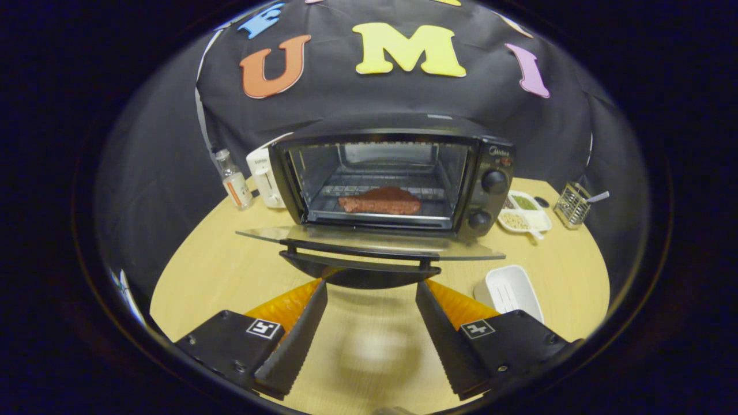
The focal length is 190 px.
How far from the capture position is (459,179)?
0.236 metres

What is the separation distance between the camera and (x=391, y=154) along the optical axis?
1.450 ft

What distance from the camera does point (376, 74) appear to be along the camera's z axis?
0.423 metres

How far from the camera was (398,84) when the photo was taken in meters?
0.440

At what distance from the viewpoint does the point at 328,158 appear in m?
0.376

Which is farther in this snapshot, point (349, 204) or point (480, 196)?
point (349, 204)

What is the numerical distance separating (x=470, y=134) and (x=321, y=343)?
352mm

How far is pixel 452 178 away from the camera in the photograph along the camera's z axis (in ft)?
0.901

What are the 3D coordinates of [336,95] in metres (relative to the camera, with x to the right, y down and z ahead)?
(-0.121, -0.418, 0.474)

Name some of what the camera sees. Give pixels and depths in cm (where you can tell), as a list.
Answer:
- wire holder [572,204]
- small clear bottle [233,180]
- black toaster oven [392,178]: 40.4 cm
- white appliance [264,176]: 33.3 cm
- white tray [510,290]: 18.7 cm

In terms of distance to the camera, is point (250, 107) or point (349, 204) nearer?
point (349, 204)

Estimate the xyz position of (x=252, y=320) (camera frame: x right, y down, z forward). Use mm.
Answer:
(-62, 65, 61)

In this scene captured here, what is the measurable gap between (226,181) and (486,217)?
1.818 ft

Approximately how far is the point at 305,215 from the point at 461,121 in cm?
34.9

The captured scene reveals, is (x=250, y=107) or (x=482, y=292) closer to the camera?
(x=482, y=292)

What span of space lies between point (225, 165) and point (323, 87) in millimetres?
406

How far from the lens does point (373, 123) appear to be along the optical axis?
248 mm

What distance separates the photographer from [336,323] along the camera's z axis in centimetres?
19.4
